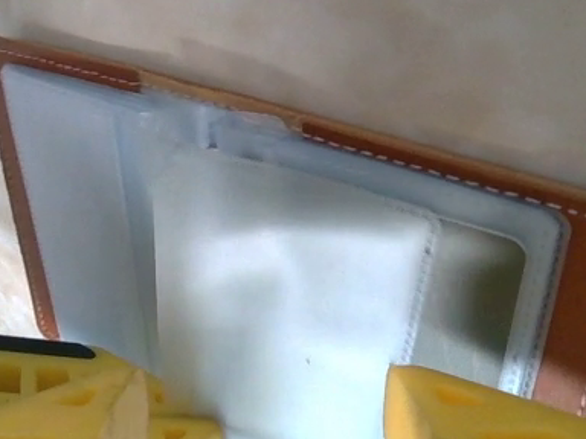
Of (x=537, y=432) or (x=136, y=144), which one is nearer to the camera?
(x=537, y=432)

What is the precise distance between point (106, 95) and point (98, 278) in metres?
0.05

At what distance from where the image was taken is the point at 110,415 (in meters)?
0.08

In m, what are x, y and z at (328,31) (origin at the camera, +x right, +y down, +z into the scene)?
(0.006, -0.032, 0.099)

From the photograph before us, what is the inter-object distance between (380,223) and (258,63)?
3.8cm

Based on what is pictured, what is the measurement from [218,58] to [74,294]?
0.09 meters

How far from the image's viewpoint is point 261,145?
0.11 meters

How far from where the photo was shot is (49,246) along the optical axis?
16.5cm

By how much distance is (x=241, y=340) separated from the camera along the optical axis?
0.13 m

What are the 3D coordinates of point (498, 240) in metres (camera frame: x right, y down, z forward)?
(0.031, 0.003, 0.093)

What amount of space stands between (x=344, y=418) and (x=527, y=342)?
0.04m

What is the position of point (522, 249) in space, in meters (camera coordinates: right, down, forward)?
(0.034, 0.004, 0.092)

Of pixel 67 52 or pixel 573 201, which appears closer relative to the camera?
pixel 573 201

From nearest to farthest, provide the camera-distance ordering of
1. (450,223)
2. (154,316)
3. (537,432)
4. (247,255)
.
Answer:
(537,432), (450,223), (247,255), (154,316)

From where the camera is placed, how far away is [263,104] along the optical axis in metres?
0.11

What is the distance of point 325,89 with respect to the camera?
0.343 ft

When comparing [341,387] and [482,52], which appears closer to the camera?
[482,52]

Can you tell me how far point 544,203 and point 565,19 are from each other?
0.086 ft

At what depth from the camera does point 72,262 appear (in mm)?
161

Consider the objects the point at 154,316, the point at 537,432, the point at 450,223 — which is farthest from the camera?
the point at 154,316

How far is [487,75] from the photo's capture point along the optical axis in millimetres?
88

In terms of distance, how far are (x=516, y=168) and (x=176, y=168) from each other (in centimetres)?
6.3

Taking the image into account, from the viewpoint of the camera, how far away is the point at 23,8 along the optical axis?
0.14m
